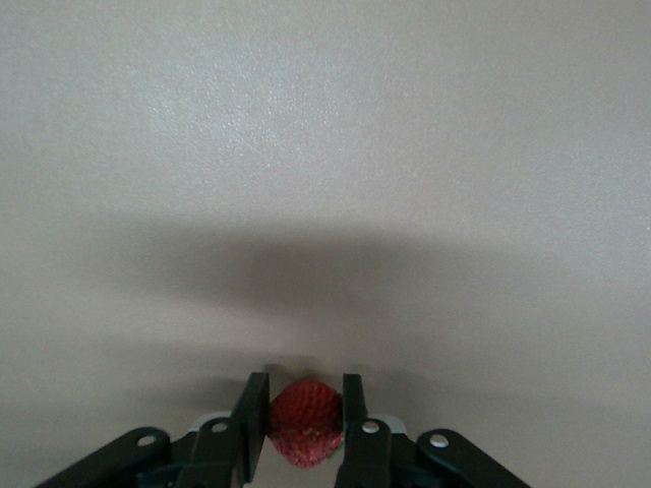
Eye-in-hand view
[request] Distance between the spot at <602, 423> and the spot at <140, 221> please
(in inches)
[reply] About 8.8 in, straight-line.
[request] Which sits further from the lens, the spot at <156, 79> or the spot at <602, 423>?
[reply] The spot at <602, 423>, I'd say.
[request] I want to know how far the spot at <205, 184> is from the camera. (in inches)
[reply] Around 6.0 in.
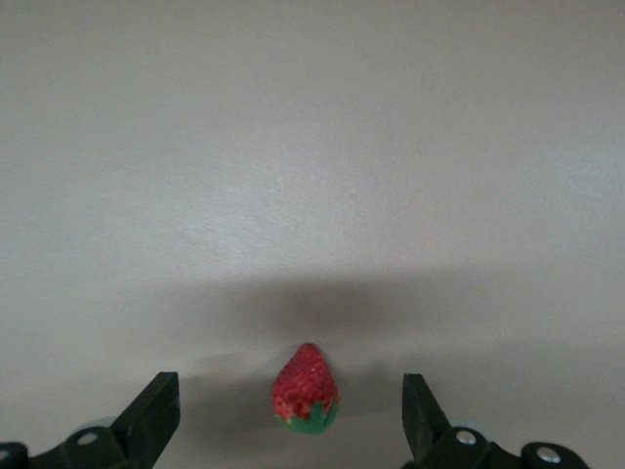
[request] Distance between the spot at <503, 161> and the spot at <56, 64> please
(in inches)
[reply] About 9.3 in, straight-line.
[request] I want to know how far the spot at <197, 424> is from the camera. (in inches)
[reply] Around 7.3 in.
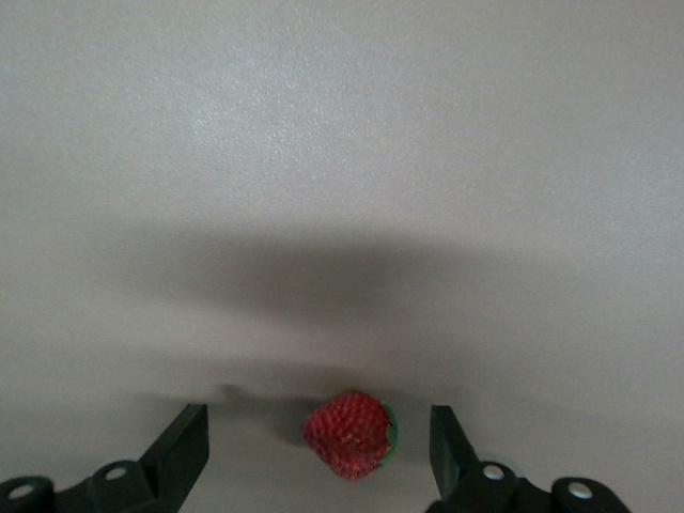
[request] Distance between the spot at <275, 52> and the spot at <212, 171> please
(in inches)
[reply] About 1.9 in, straight-line.
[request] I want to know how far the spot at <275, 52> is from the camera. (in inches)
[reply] Around 5.9 in.
